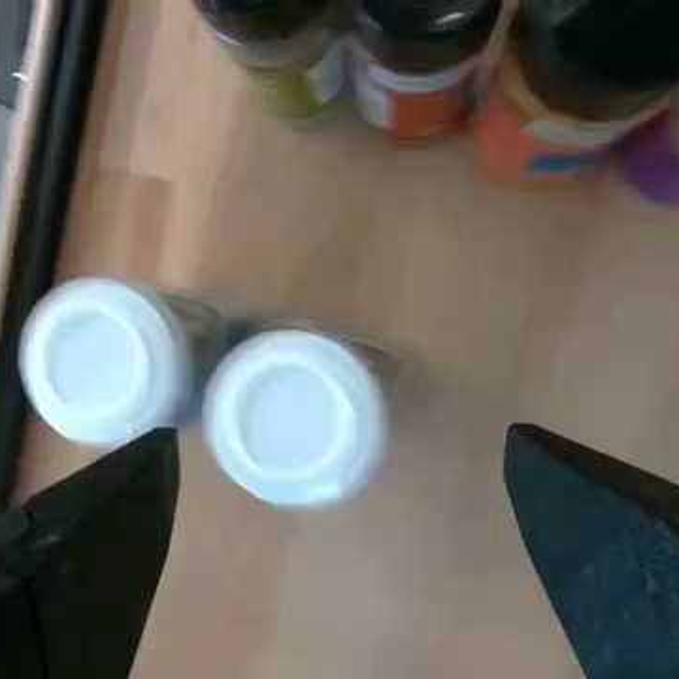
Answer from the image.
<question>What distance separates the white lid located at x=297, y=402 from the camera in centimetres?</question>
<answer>roughly 15.2 cm</answer>
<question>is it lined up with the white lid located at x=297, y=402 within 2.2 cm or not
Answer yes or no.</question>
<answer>yes</answer>
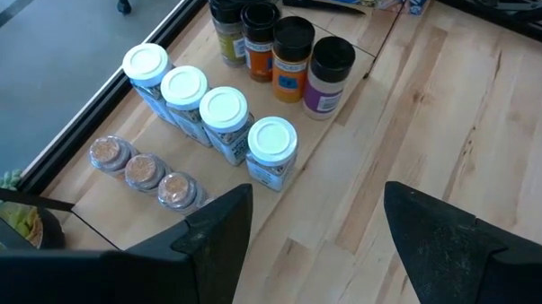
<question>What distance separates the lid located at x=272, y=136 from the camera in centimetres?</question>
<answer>roughly 26.5 cm</answer>
